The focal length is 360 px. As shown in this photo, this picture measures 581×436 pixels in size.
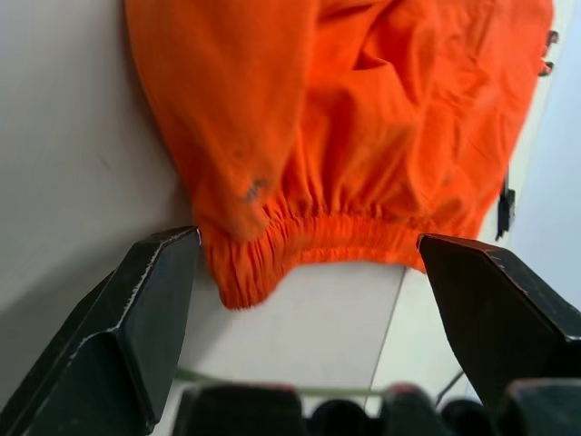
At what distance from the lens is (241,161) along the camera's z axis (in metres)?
0.088

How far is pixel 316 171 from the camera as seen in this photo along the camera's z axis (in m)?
0.121

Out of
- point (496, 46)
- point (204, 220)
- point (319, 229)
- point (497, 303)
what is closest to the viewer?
point (497, 303)

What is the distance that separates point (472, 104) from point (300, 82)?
0.129 meters

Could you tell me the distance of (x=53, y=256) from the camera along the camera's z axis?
8.7cm

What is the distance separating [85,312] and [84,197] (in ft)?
0.127

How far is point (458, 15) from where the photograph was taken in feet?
0.618

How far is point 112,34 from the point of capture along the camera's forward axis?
3.34 inches

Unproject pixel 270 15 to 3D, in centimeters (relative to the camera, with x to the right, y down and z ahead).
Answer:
(-0.3, -4.5, 7.9)

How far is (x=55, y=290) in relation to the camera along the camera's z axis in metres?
0.089

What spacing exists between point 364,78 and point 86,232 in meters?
0.099

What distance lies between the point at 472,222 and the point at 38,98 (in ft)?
0.733

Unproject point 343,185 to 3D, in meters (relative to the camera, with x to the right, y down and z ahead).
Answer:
(0.021, -0.011, 0.131)

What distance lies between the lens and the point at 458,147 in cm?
18.0

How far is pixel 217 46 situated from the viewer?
7.9cm

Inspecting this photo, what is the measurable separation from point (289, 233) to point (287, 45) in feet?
0.197

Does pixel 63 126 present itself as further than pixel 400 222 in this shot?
No

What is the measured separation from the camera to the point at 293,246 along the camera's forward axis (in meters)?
0.127

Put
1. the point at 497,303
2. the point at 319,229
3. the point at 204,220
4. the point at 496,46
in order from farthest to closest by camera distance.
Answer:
the point at 496,46 > the point at 319,229 > the point at 204,220 > the point at 497,303

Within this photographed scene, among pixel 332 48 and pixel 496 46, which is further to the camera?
pixel 496 46

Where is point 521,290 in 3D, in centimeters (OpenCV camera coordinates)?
(4.3, 1.3, 6.4)

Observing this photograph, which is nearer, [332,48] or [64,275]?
[64,275]

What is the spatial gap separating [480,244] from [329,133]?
5.9cm
